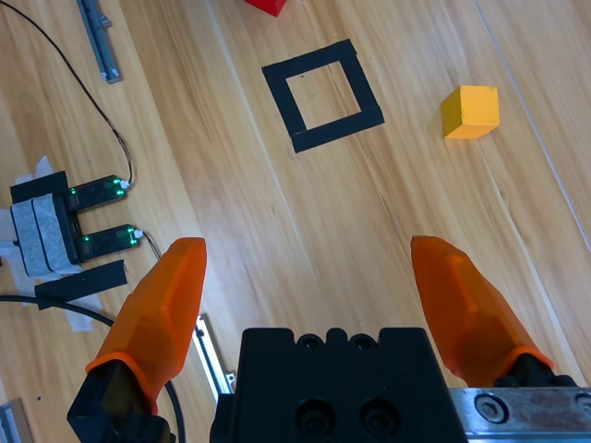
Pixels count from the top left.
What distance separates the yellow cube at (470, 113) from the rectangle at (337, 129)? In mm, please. ~131 millimetres
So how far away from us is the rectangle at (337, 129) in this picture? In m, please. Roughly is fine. ~0.38 metres
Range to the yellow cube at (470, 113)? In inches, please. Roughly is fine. ~14 inches
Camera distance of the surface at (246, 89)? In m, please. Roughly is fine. ~0.38 metres
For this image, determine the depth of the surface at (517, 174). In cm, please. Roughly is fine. ~39 centimetres
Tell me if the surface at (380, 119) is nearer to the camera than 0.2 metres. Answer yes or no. no
